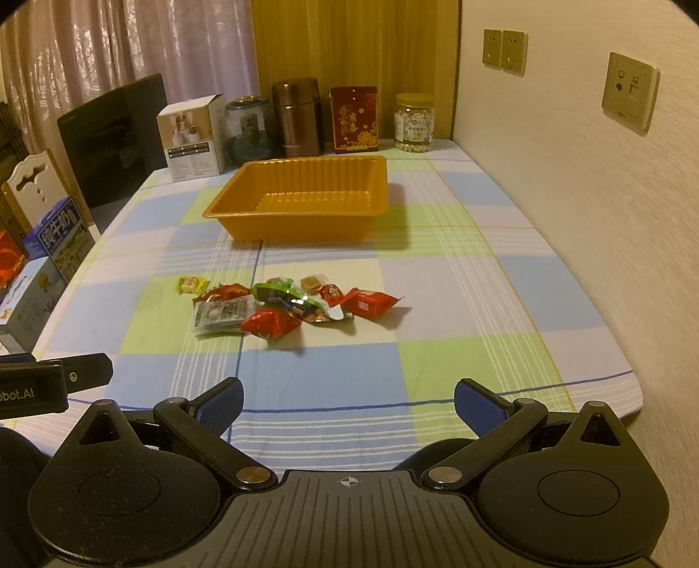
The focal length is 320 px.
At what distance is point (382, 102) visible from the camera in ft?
2.388

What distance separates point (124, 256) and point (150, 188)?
12.10 inches

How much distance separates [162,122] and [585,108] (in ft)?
2.677

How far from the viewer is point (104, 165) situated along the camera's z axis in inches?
30.62

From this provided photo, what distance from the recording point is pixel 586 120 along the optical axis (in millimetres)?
315

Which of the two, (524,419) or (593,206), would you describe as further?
(593,206)

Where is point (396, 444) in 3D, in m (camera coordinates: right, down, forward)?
(0.041, 0.126, 0.268)

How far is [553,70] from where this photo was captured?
0.342 metres

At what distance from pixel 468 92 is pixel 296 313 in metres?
0.697

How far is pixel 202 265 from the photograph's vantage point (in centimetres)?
45.9

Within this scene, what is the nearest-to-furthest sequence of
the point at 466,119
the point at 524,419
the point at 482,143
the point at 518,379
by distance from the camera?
the point at 524,419, the point at 518,379, the point at 482,143, the point at 466,119

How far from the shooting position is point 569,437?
0.062 m

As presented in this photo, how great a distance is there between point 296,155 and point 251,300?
0.490 metres

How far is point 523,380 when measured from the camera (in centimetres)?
30.3

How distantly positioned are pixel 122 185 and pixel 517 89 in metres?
1.141

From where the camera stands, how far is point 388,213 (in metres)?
0.535

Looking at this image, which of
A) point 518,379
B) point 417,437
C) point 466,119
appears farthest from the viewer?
point 466,119

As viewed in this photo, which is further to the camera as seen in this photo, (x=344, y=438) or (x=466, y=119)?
(x=466, y=119)

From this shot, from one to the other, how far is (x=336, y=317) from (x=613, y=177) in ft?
1.308

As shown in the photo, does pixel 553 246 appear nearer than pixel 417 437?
No

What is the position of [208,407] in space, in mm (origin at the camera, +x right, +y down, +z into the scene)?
(-45, 34, 94)

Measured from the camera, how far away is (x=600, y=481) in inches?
1.73

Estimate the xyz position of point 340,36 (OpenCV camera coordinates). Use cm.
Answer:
(-2.2, -63.7, 59.2)
